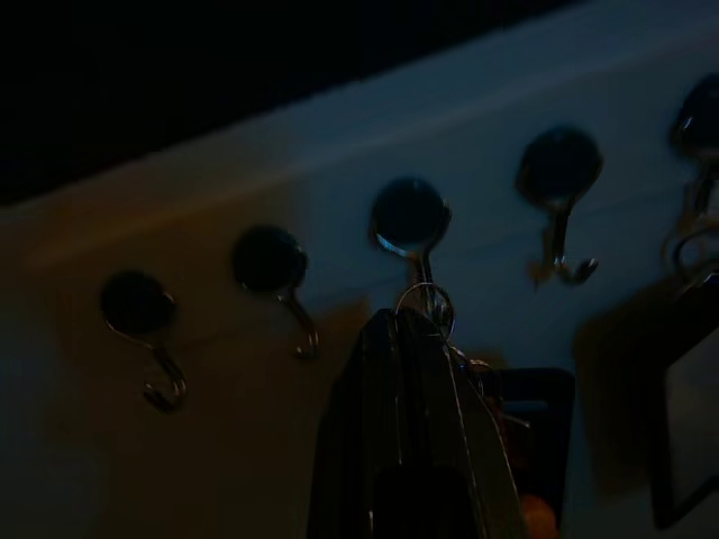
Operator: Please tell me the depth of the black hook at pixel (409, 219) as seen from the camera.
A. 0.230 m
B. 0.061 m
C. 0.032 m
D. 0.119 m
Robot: D. 0.119 m
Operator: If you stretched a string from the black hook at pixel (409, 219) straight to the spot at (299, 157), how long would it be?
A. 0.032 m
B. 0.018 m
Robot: A. 0.032 m
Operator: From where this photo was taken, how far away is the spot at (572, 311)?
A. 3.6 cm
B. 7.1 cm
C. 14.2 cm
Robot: C. 14.2 cm
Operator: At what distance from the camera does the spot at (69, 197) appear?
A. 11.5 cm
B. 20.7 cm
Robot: A. 11.5 cm
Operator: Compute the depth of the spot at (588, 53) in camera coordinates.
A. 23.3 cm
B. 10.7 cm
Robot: B. 10.7 cm
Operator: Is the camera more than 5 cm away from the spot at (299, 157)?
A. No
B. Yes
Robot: B. Yes
